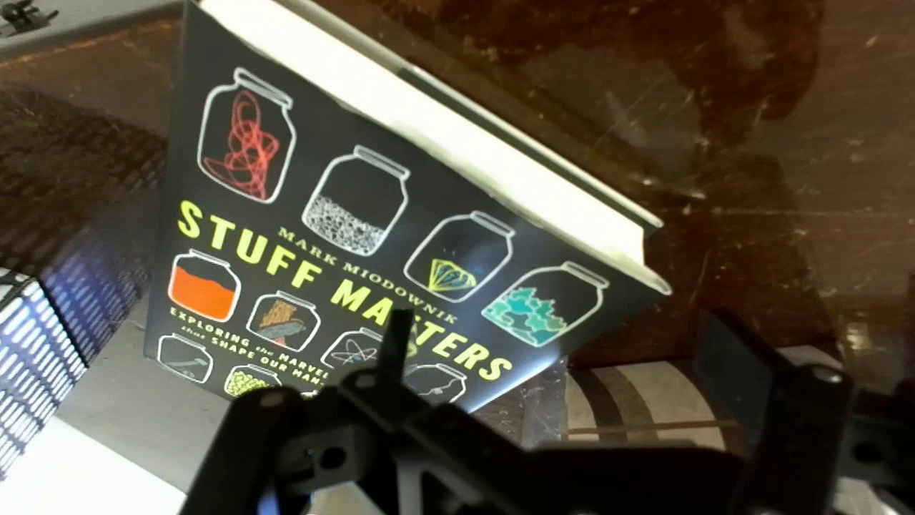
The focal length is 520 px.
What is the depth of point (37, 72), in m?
0.179
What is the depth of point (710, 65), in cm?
13.4
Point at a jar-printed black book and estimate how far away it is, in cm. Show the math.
Pixel: (363, 202)
Edges: (165, 187), (641, 244)
Span in the image = √((641 − 165)² + (244 − 187)²) = 479 px
Actual span ≈ 15.2 cm
Distance from the camera = focal length × actual span ÷ span in the image = 520 × 15.2 ÷ 479 = 16.5 cm
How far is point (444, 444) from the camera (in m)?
0.087
